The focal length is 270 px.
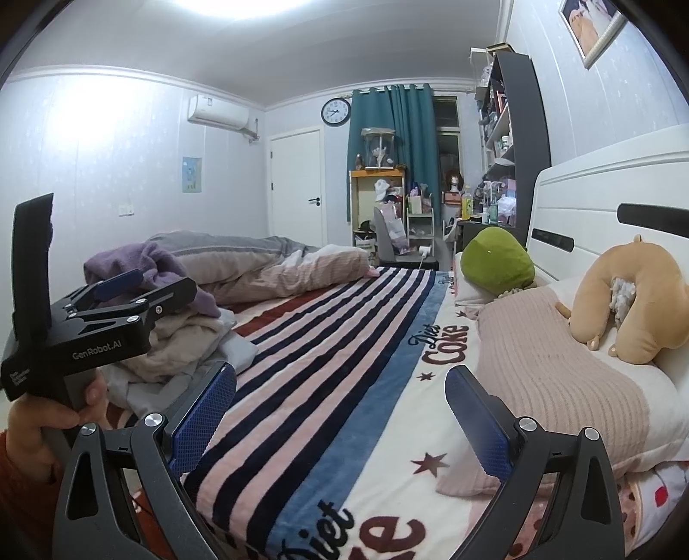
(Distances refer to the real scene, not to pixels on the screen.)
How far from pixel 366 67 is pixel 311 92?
1.00 metres

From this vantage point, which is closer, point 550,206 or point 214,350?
point 214,350

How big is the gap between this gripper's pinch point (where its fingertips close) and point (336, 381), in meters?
0.35

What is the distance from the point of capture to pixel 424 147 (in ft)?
8.76

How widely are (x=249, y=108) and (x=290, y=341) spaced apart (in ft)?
12.77

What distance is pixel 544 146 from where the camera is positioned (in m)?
1.06

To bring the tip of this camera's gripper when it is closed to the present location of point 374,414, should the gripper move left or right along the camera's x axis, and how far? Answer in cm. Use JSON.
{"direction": "right", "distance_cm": 5.4}

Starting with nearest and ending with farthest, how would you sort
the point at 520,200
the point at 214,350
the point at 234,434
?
the point at 234,434, the point at 214,350, the point at 520,200

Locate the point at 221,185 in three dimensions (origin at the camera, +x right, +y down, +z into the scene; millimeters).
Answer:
(-1484, -1343, 2920)

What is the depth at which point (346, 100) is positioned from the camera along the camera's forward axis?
9.475ft

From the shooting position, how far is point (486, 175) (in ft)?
7.47

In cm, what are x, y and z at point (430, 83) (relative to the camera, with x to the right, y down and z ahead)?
(115.3, -260.0, 240.0)

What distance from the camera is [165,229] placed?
2261 millimetres

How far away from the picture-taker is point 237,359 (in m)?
0.52

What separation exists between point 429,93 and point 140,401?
363.5cm

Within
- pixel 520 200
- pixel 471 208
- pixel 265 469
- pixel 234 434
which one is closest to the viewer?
pixel 265 469

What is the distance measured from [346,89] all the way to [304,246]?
2.97 m

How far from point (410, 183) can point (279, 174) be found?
1923 mm

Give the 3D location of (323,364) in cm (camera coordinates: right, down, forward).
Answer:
(-3.0, 14.5, 51.6)

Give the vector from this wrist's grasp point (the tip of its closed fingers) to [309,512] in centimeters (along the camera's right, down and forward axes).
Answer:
(-3.2, 19.9, 7.9)

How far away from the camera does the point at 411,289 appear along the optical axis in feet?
3.40

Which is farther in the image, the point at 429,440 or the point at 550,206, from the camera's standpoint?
the point at 550,206

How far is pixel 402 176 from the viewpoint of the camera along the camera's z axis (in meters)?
2.75

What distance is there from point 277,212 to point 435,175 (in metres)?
2.28

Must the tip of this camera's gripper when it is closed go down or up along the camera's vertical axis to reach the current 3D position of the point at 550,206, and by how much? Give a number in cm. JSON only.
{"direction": "up", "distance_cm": 46.4}

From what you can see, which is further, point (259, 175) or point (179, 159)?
point (259, 175)

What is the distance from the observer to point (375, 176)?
287.0 cm
